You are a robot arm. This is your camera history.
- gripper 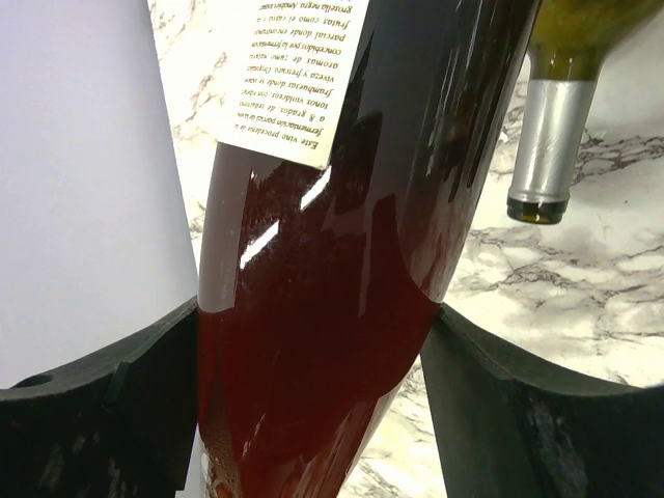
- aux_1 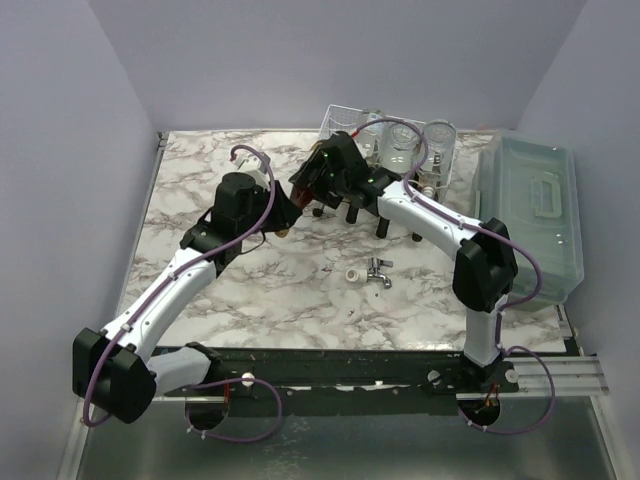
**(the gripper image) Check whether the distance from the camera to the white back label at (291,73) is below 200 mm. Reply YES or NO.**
YES

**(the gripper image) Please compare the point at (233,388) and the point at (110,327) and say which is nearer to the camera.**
the point at (233,388)

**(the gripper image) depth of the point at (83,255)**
534 mm

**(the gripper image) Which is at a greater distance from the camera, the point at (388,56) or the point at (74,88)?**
the point at (74,88)

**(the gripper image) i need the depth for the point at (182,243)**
620 mm

